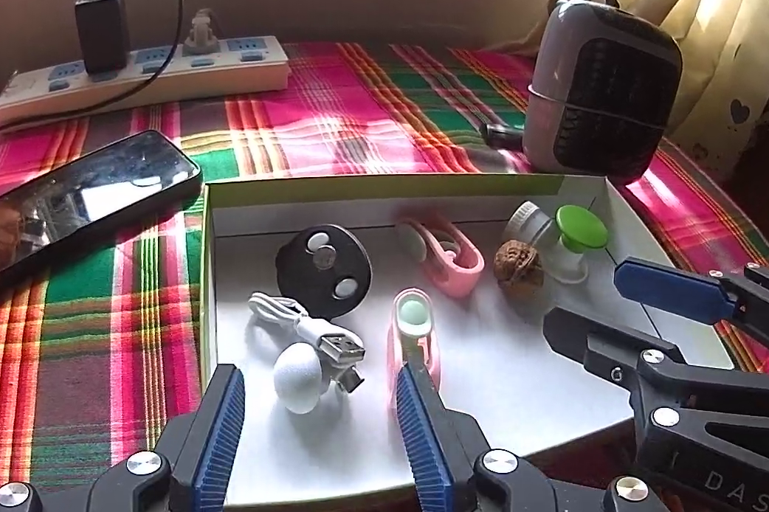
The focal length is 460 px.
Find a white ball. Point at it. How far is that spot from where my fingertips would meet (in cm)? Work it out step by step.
Where the fingertips would meet: at (317, 377), depth ≈ 13.1 cm
White ball: at (297, 373), depth ≈ 15.5 cm
Ahead = object depth - fingertip depth = 15.5 - 13.1 = 2.4 cm
Right of the fingertips ≈ -0.7 cm
Down from the fingertips ≈ 0.5 cm
Total distance = sqrt(ahead^2 + right^2 + down^2) = sqrt(2.4^2 + (-0.7)^2 + 0.5^2) = 2.5 cm
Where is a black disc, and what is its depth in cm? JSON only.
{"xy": [324, 266], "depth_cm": 19.3}
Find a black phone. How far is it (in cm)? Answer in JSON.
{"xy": [76, 206], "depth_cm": 22.9}
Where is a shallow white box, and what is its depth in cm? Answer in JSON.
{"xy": [510, 392], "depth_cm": 18.0}
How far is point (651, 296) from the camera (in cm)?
15.5
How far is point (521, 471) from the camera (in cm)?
7.3
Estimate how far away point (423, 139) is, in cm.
32.0
